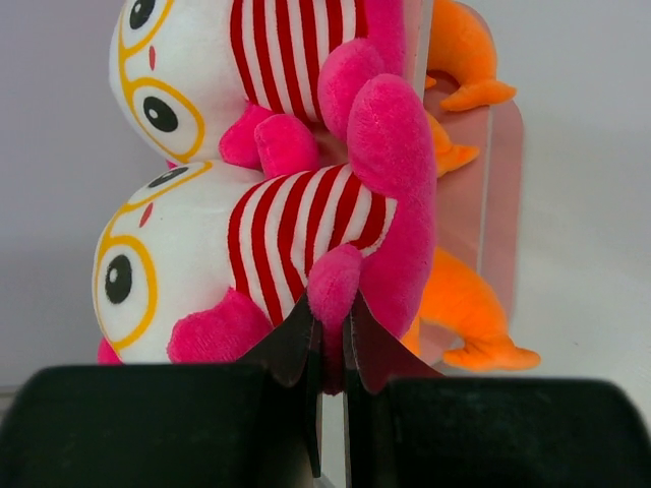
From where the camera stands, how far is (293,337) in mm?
94

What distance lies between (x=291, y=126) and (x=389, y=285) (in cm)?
9.5

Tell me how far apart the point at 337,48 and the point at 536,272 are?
0.42 metres

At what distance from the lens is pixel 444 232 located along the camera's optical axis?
1.189 ft

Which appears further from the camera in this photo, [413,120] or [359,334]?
[413,120]

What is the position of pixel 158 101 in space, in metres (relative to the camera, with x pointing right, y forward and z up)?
(-0.094, 0.216, 0.078)

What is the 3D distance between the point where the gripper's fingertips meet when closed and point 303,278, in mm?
13

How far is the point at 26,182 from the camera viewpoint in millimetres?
407

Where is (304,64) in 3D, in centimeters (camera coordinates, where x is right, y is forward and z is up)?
(-1.3, 19.2, 8.7)

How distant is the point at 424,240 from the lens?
158 mm

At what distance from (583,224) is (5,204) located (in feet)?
2.10

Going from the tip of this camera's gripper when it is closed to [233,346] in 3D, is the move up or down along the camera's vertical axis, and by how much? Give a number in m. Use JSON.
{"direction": "down", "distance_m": 0.018}

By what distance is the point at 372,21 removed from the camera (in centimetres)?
18.5

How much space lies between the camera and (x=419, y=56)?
0.22 meters

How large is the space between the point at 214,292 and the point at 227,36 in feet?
0.42

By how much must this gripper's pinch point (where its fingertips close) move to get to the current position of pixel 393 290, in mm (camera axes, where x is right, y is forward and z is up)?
(23, 2, 2)

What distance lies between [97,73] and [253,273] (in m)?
0.37

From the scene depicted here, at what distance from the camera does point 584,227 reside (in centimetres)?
46.9

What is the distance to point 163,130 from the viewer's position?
229 millimetres

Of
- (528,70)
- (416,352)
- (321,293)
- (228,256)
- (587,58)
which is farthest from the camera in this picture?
(528,70)

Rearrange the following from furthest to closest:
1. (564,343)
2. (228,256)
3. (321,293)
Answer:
(564,343) > (228,256) > (321,293)

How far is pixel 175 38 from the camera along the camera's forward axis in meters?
0.20

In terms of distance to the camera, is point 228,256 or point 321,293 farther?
point 228,256

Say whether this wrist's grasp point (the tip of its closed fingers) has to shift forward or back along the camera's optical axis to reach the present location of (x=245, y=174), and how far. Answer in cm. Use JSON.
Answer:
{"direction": "forward", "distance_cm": 5.4}

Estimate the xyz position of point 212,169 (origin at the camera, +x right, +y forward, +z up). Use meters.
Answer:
(-0.062, 0.207, 0.039)

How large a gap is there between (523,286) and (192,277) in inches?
17.41

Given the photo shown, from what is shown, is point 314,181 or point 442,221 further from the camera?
point 442,221
